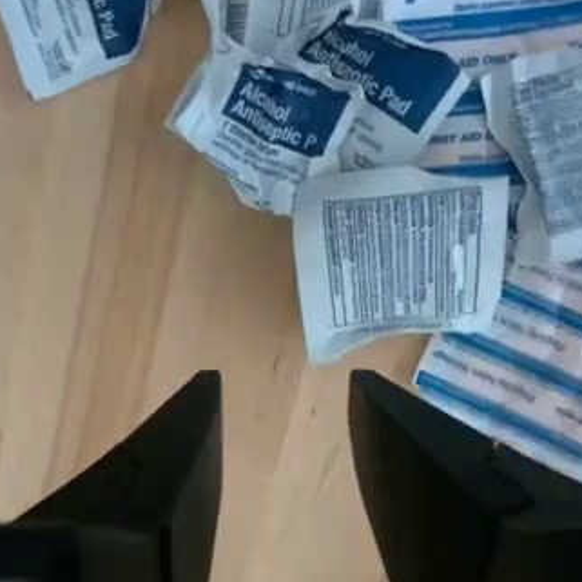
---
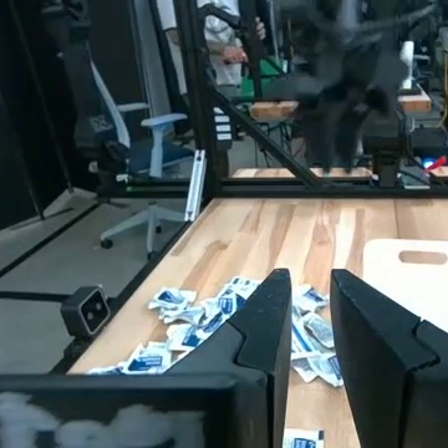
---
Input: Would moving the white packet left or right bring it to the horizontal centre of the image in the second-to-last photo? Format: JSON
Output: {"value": "left"}
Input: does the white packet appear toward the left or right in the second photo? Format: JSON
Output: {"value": "right"}
